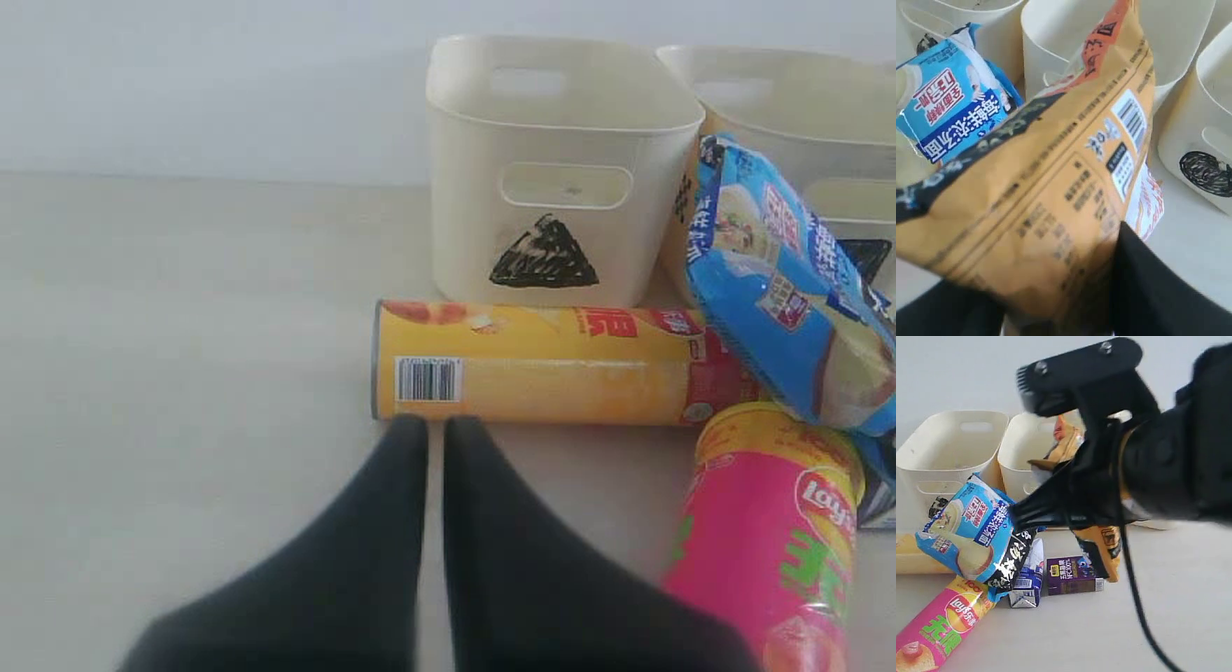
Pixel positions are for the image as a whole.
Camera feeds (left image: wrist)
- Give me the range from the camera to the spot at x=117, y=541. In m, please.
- 0.316 meters
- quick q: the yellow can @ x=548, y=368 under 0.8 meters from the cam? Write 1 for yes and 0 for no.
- 1
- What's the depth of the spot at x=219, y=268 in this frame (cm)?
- 52.6 centimeters
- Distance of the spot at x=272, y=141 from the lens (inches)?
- 25.5 inches
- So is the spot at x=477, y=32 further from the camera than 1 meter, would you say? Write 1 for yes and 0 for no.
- 0
